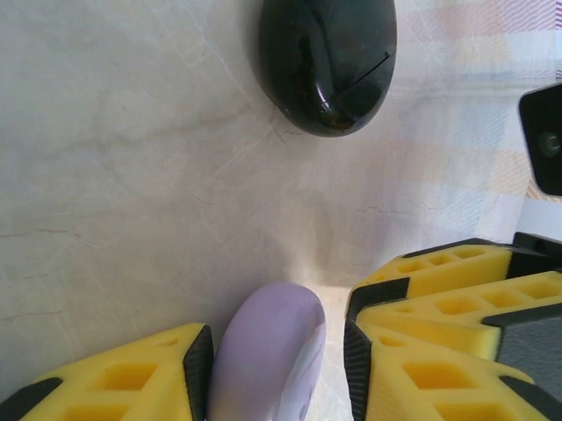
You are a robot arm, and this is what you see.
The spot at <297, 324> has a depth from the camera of 8.5 cm.
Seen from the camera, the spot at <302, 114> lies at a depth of 8.9 cm.
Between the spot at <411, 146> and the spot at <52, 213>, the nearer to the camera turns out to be the spot at <52, 213>.
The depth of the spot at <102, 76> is 6.4 cm.
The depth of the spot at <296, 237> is 11.9 cm.
